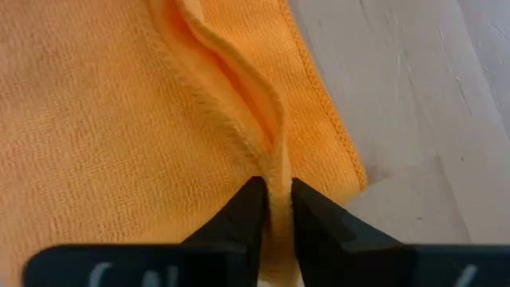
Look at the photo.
Based on the wrist camera, what up or down move of the end effector aligns it with the orange towel at pixel (165, 103)?
A: 0.032 meters down
B: 0.032 meters up
=> B
Lateral offset direction of the orange towel at pixel (165, 103) relative to the TCP: left or right?
A: right
B: left
=> B
How far forward until the jaws are level with the orange towel at pixel (165, 103)?
A: 0.039 meters
B: 0.074 meters
C: 0.139 meters
D: 0.021 meters
=> D
